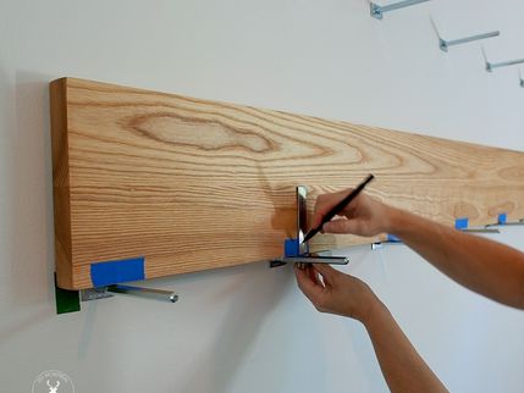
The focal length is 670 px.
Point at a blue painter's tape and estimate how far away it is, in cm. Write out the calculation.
Location: (117, 271)
Edges: (90, 276), (143, 267)
Size in the image = √((143 − 90)² + (276 − 267)²) = 54 px
Actual size ≈ 5.7 cm
Depth = focal length × actual size / size in the image = 670 × 5.7 / 54 = 70.7 cm
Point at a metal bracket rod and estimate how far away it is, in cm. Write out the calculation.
Location: (127, 291)
Edges: (81, 292), (177, 294)
Size in the image = √((177 − 81)² + (294 − 292)²) = 96 px
Actual size ≈ 10.6 cm
Depth = focal length × actual size / size in the image = 670 × 10.6 / 96 = 74.0 cm
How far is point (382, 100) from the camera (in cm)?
117.1
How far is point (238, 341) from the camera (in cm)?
89.7
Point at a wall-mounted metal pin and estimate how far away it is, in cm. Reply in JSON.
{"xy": [506, 62], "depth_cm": 161.1}
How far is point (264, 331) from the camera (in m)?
0.940
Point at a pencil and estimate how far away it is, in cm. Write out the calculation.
Location: (338, 208)
Edges: (302, 243), (374, 176)
Size in the image = √((374 − 302)² + (243 − 176)²) = 98 px
Actual size ≈ 12.1 cm
Depth = focal length × actual size / size in the image = 670 × 12.1 / 98 = 82.7 cm
